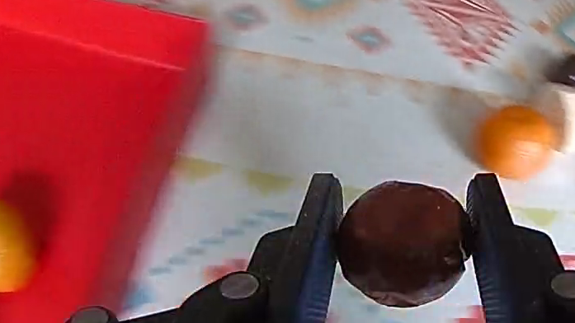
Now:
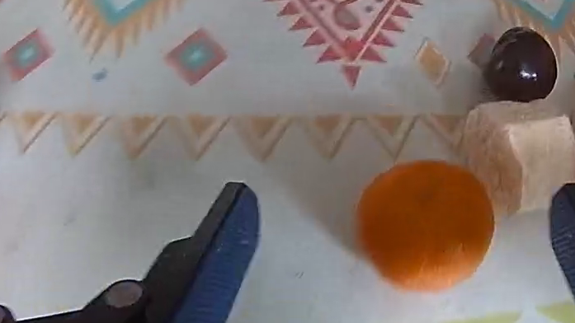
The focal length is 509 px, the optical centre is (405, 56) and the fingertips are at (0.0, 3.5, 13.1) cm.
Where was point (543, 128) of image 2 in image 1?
out of view
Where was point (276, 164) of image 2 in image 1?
[425, 106]
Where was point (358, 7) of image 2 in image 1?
[472, 30]
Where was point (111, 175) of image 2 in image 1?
[315, 95]
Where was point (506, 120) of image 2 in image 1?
[563, 91]
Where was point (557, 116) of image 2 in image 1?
out of view
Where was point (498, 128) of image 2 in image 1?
[558, 95]
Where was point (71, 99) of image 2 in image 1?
[283, 49]
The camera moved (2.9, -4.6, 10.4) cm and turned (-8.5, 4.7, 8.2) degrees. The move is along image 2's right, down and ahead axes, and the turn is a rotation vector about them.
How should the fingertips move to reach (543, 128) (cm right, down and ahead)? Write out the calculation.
Same point in image 1: out of view, so can't triangulate
Estimated depth ≈ 14.0 cm
Right of the camera ≈ 3.9 cm
Down from the camera ≈ 2.1 cm
Offset = (right, down, depth) − fingertips = (3.9, 2.1, 14.0) − (0.0, 3.5, 13.1) = (3.9, -1.4, 0.9) cm
Is that point where the fingertips would close? maybe
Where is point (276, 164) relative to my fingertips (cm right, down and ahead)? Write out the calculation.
Same point in image 1: (425, 106)
Lens distortion: small
Without the rotation = (425, 106) rotated by (8.5, -4.7, -8.2) degrees = (385, 30)
Shift in y = 30 − 164 = -134 px
Pixels from centre = 30 − 56 = -26 px
Depth = (focal length × move down − pixels from centre × move ahead) ÷ shift = (509 × (-4.6) − (-26) × 10.4) ÷ (-134) = (-2341.4 − (-270.4)) ÷ (-134) = -2071 ÷ (-134) = 15.5 cm
Right of the camera ≈ -4.0 cm
Down from the camera ≈ 3.4 cm
Offset = (right, down, depth) − fingertips = (-4.0, 3.4, 15.5) − (0.0, 3.5, 13.1) = (-4.0, -0.1, 2.4) cm
Is that point where the fingertips would close? no
